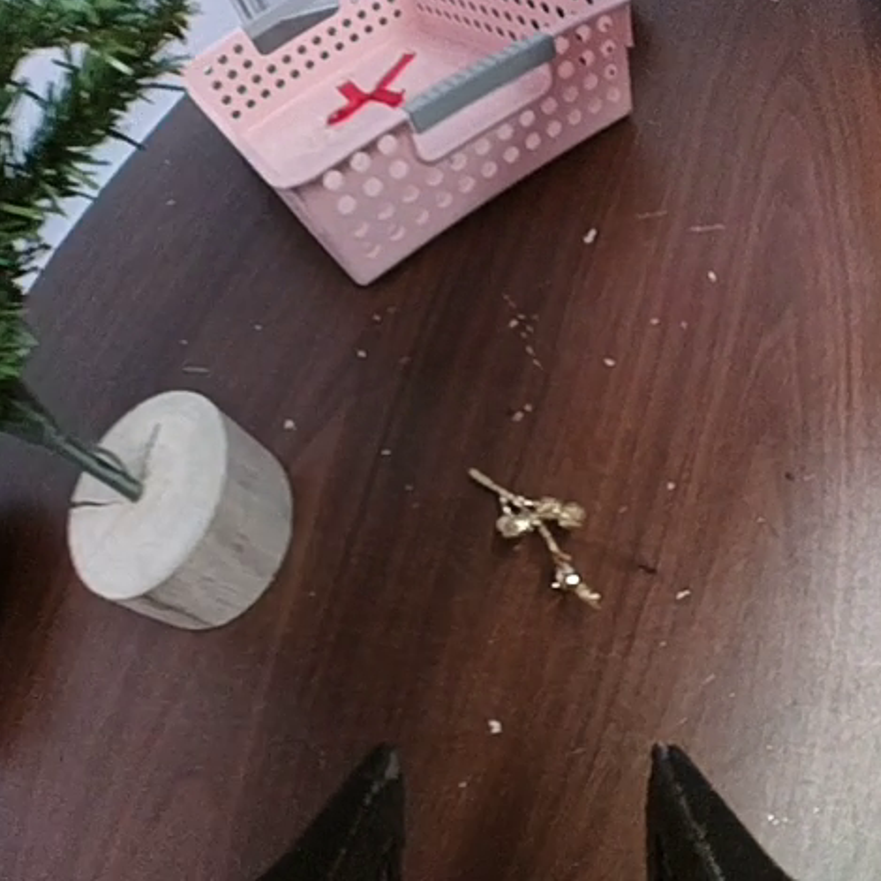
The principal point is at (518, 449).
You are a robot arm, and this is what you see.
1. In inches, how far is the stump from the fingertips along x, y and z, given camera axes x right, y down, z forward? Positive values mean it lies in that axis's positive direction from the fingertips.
-4.8, -0.5, 4.5
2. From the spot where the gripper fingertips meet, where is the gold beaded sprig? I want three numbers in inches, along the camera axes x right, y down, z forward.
0.1, -1.1, 5.5
